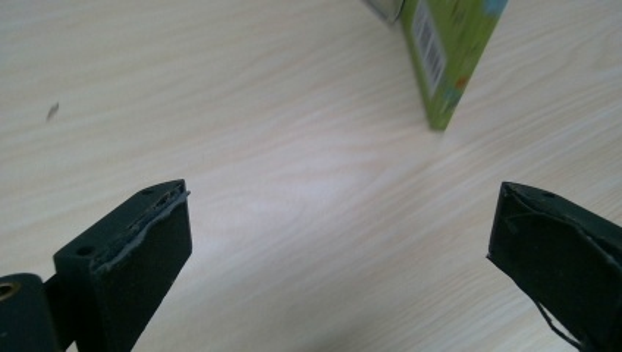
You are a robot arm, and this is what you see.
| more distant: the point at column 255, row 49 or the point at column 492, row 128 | point at column 255, row 49 |
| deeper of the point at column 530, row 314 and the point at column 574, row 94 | point at column 574, row 94 |
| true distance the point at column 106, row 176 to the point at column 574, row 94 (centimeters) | 33.1 |
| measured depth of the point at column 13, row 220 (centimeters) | 18.1 |
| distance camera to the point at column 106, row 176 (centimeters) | 19.7 |
